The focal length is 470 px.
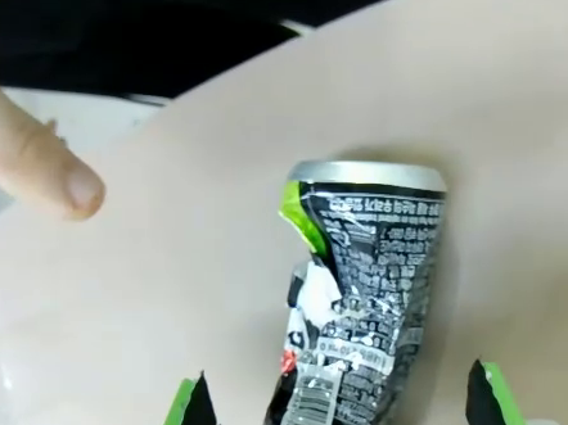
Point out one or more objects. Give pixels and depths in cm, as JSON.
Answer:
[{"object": "dark can", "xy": [354, 352], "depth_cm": 13.5}]

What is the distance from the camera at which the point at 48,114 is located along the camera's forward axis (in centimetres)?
158.5

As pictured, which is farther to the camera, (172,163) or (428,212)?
(172,163)

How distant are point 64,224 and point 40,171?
7.13 inches

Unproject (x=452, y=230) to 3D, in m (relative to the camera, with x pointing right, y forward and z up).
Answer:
(0.060, 0.161, -0.006)

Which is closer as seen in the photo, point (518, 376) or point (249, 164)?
point (518, 376)

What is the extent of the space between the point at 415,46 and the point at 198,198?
113mm

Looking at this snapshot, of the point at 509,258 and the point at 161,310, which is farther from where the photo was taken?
the point at 161,310

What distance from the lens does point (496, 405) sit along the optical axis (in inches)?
4.09

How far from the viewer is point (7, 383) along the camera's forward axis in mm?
313

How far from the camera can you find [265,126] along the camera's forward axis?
193 mm

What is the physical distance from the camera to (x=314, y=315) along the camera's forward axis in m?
0.142

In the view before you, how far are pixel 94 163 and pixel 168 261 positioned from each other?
73 mm

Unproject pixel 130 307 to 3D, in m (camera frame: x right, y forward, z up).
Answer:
(-0.081, 0.235, -0.048)

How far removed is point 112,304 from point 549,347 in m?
0.212

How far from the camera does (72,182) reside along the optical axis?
0.338 ft

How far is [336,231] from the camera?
0.133m

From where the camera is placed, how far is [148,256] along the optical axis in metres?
0.227
